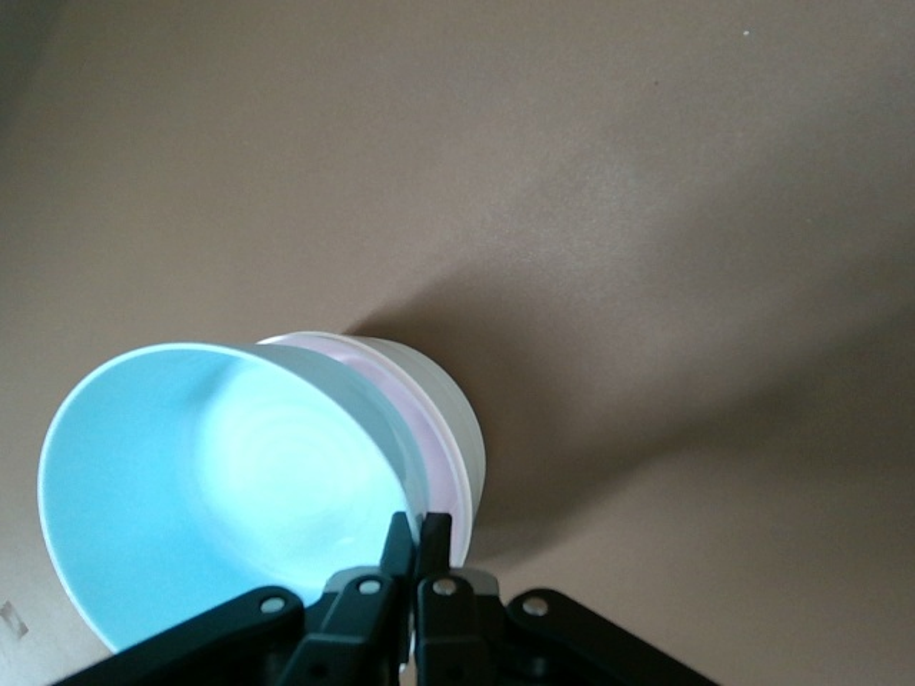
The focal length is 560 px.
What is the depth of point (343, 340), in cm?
22.7
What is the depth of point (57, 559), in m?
0.160
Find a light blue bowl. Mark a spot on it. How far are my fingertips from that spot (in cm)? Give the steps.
Where the fingertips would meet: pixel (424, 546), depth ≈ 16.4 cm
Light blue bowl: pixel (210, 472), depth ≈ 19.8 cm
Ahead = object depth - fingertip depth = 19.8 - 16.4 = 3.4 cm
Right of the fingertips ≈ -7.9 cm
Down from the fingertips ≈ -1.4 cm
Distance = √(ahead² + right² + down²) = √(3.4² + (-7.9)² + (-1.4)²) = 8.7 cm
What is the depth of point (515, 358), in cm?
22.3
